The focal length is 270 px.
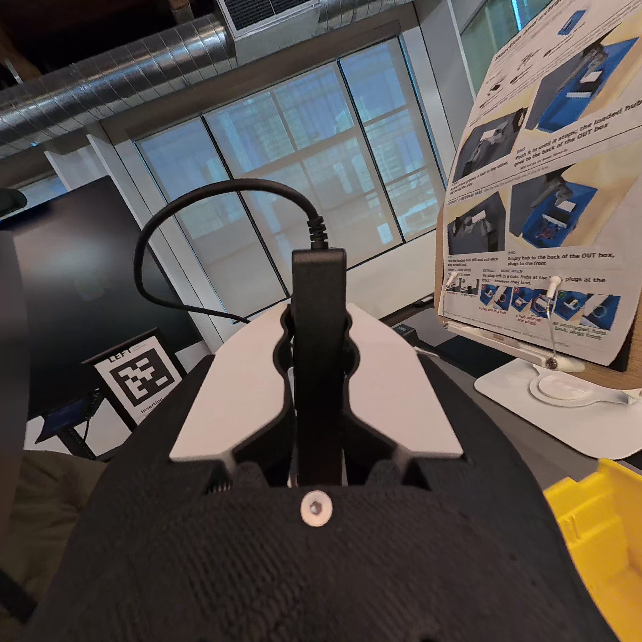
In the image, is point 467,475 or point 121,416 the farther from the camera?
point 121,416

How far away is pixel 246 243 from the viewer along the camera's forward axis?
117.93 inches

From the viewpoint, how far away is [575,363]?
0.28m

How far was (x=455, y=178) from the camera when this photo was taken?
448 mm

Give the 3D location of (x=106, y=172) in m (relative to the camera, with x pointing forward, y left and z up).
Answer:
(2.424, 1.934, 1.335)

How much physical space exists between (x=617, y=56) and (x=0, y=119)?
3.17 metres

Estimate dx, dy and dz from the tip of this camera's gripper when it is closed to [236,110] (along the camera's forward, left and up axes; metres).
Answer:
(2.601, 0.856, 2.136)

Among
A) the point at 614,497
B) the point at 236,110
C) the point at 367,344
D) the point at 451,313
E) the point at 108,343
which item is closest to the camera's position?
the point at 367,344

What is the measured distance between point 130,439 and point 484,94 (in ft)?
2.01

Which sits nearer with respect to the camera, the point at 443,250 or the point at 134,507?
the point at 134,507

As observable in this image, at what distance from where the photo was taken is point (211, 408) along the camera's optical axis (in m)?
0.07

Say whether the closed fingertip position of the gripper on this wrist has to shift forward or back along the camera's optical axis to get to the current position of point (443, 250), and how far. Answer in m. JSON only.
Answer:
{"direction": "forward", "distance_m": 0.346}

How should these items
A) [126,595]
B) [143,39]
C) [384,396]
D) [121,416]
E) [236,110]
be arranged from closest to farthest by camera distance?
[126,595], [384,396], [121,416], [143,39], [236,110]

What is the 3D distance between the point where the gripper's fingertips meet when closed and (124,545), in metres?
0.11

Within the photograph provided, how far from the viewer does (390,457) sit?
6.5 centimetres

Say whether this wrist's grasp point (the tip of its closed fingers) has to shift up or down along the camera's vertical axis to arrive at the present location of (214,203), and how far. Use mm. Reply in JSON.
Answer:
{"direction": "up", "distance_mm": 1249}

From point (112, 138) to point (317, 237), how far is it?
3.57 meters

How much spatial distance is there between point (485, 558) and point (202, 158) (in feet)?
11.35

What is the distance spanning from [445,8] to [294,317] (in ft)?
12.86

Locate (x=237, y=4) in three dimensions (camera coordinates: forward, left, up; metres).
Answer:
(1.849, 0.575, 2.170)

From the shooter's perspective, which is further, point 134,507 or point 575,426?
point 575,426

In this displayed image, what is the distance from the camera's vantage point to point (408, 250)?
3.23m

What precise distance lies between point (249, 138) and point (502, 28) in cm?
311.1

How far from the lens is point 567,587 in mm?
44

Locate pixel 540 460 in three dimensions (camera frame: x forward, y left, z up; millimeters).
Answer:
(340, -276, -176)

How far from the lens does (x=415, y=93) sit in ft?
9.85

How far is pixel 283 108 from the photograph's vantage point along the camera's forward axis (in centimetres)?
281.4
